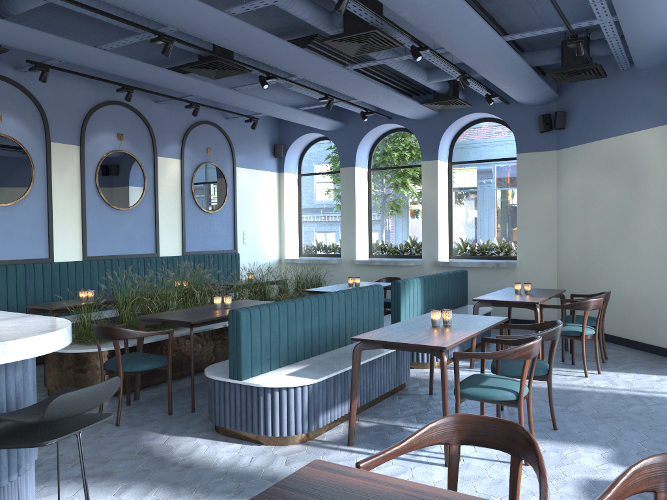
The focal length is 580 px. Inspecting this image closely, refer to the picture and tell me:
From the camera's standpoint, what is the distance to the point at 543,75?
8672mm

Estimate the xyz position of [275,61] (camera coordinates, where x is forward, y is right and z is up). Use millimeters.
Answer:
(6366, -635, 2078)

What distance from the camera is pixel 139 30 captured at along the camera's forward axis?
592 cm

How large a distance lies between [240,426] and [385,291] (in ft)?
16.5

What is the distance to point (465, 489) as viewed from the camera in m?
3.32

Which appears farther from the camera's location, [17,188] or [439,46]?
[439,46]

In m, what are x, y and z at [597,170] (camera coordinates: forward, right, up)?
(7.78, 3.56, 1.08)

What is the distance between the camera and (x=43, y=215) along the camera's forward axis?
7264 mm

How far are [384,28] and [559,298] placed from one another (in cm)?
508

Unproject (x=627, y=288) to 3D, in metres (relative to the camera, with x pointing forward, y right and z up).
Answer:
(7.28, 3.70, -0.48)

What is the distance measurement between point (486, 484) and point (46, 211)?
6.26 m

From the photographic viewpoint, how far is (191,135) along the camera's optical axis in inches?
370

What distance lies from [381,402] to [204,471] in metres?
1.88

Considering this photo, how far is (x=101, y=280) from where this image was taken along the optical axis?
25.9ft

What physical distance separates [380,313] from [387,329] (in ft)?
4.88

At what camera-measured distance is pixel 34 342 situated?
2.21 meters

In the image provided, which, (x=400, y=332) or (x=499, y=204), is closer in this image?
(x=400, y=332)

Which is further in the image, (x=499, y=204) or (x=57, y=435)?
(x=499, y=204)

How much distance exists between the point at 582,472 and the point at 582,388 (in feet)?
6.65

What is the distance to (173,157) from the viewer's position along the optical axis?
908 centimetres

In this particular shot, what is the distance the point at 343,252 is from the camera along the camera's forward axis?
1069 centimetres

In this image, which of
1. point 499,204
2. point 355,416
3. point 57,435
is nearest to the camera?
point 57,435

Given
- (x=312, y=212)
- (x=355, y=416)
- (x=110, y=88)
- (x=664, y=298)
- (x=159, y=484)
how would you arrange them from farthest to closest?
(x=312, y=212) > (x=110, y=88) > (x=664, y=298) > (x=355, y=416) > (x=159, y=484)
